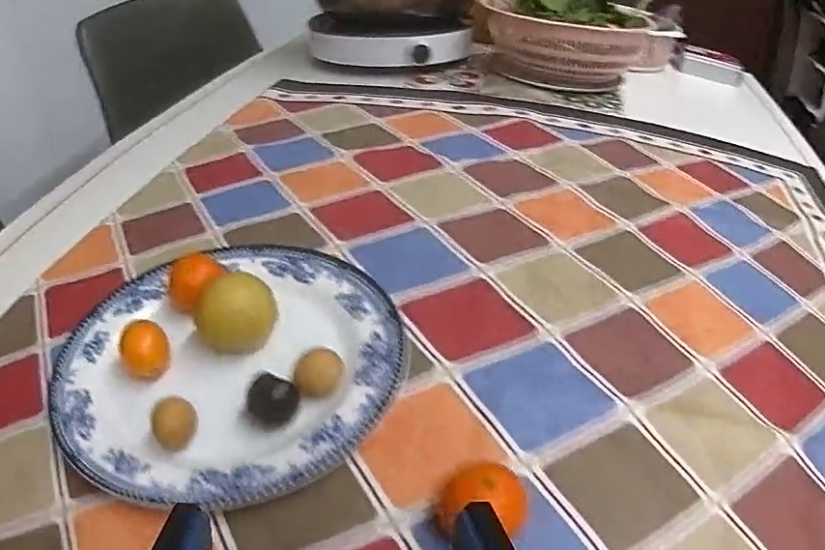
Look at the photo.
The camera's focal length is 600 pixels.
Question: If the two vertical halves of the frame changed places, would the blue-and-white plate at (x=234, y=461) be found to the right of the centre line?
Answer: Yes

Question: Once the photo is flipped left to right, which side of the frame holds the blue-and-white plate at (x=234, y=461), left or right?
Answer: Right

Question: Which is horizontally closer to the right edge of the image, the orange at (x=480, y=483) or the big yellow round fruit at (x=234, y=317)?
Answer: The orange

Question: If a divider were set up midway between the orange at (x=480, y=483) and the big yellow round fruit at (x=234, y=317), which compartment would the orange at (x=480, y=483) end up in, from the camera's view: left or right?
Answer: Right

